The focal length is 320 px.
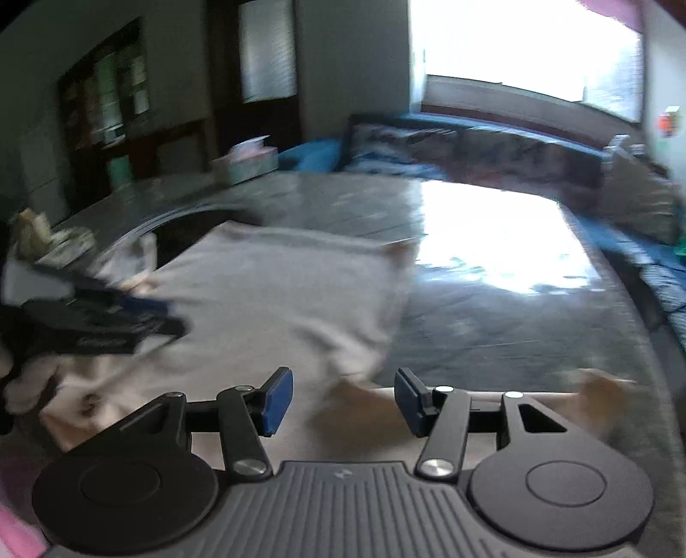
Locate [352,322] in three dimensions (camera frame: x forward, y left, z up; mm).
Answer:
(258, -7, -21)

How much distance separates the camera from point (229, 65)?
2072 mm

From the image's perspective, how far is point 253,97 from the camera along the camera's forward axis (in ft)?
7.654

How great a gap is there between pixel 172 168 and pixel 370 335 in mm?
3098

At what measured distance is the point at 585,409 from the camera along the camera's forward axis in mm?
166

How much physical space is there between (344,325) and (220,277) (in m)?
0.157

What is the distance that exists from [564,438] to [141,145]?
3486 mm

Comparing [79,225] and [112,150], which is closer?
[79,225]

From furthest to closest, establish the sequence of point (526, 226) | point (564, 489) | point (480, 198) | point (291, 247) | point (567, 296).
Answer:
point (480, 198) > point (526, 226) > point (291, 247) > point (567, 296) > point (564, 489)

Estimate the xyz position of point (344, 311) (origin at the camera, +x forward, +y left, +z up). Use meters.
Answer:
(0.270, -0.001, -0.012)

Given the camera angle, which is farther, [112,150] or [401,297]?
[112,150]

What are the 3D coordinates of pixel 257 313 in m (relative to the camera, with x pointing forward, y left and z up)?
(0.274, 0.076, -0.015)

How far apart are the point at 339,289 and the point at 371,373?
10.4 cm

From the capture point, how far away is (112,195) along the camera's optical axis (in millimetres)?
759

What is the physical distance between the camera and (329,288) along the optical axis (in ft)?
0.982

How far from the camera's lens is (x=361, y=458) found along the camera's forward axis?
0.544 ft

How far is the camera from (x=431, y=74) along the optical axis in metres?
2.140

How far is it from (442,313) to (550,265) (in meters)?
0.189

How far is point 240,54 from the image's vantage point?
203.9 centimetres

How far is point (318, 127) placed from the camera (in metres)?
2.021

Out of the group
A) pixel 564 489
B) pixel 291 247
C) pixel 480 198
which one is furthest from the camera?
pixel 480 198

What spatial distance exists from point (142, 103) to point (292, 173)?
10.402 feet

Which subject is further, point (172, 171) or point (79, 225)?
point (172, 171)
